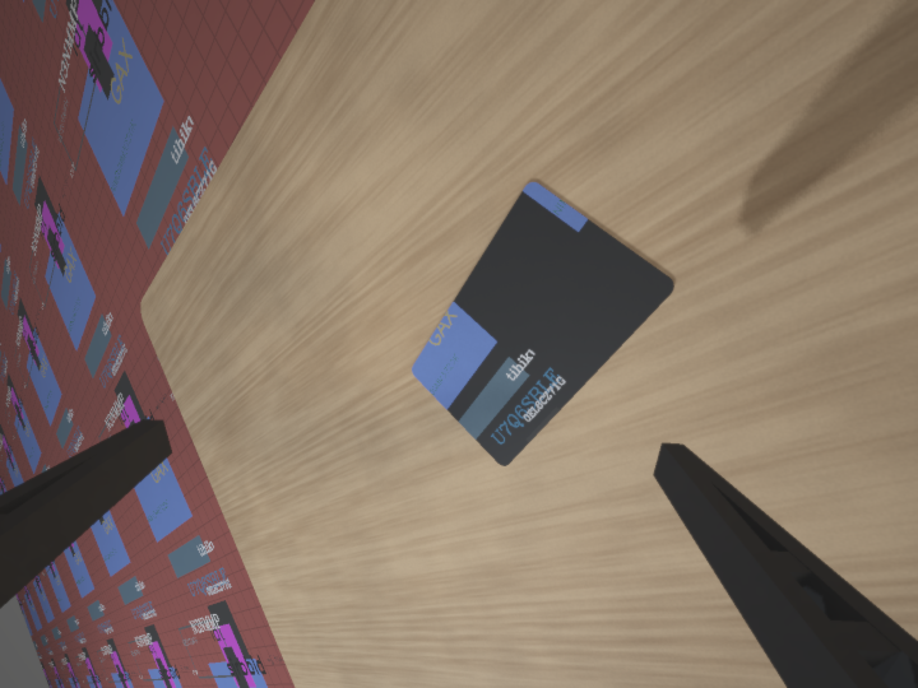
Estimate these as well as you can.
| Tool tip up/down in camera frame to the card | Up. |
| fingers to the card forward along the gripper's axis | 5.4 cm. |
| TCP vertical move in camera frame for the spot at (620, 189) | Up. |
